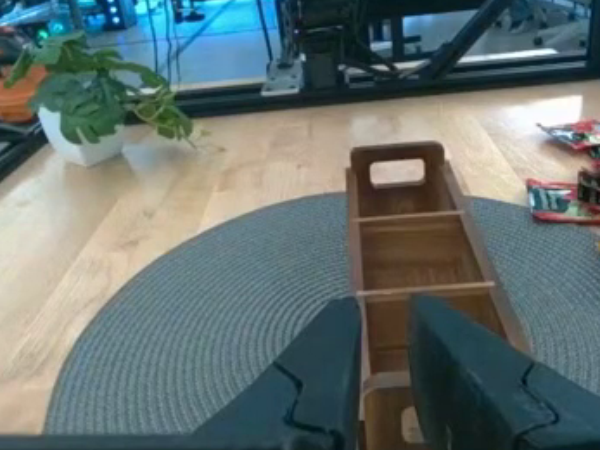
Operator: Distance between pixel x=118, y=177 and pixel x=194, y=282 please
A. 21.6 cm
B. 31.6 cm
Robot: A.
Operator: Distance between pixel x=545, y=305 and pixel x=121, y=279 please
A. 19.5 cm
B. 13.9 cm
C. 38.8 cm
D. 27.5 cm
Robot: D.
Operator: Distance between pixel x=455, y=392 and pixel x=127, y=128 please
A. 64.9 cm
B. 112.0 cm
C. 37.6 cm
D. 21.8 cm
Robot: A.
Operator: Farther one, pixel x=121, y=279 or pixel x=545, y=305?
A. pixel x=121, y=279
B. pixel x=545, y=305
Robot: A.
